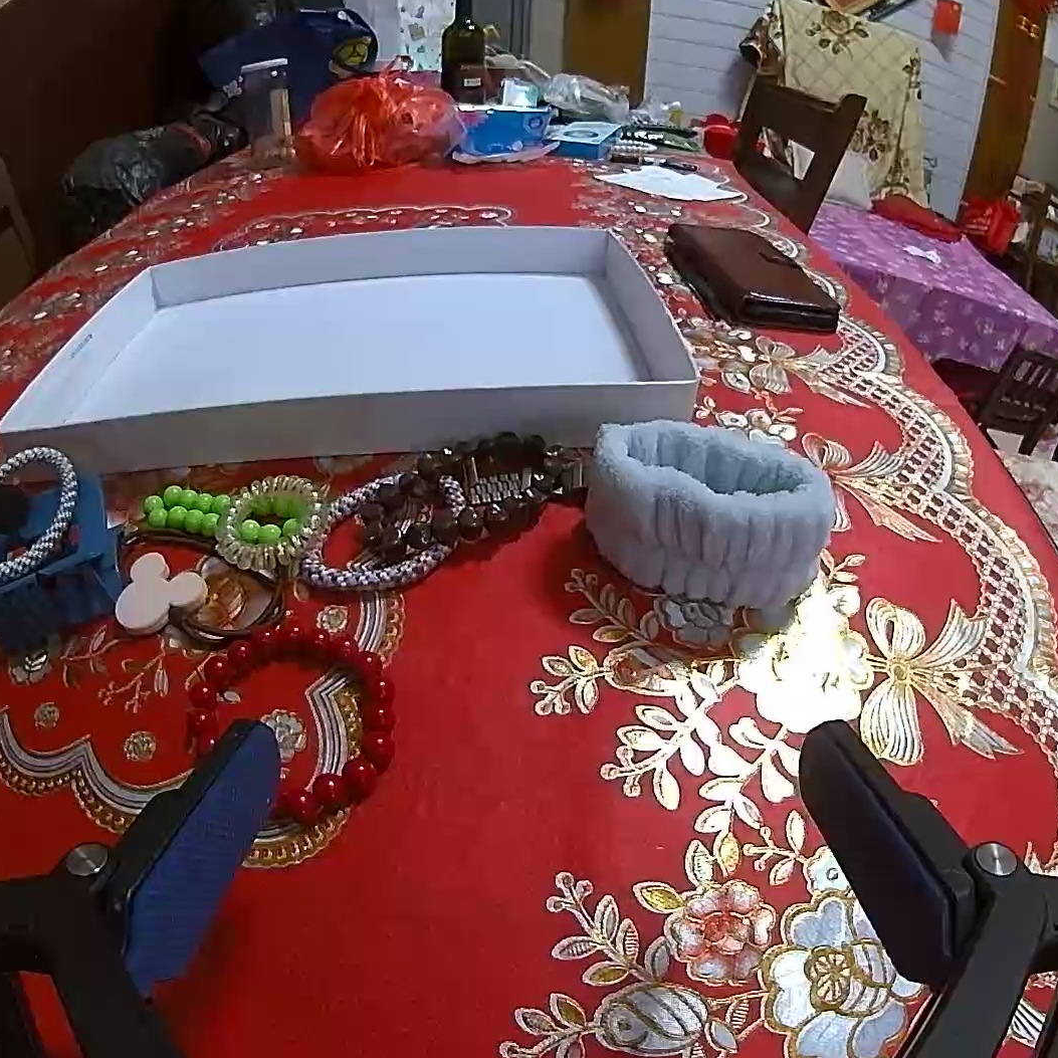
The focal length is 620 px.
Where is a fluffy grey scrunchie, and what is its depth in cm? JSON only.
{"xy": [694, 509], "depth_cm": 17.5}
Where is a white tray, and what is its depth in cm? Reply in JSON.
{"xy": [382, 342], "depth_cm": 32.1}
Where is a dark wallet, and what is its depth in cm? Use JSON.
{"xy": [738, 273], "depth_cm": 37.6}
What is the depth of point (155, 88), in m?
1.00
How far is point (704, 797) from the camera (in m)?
0.16
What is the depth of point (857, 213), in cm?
200.5
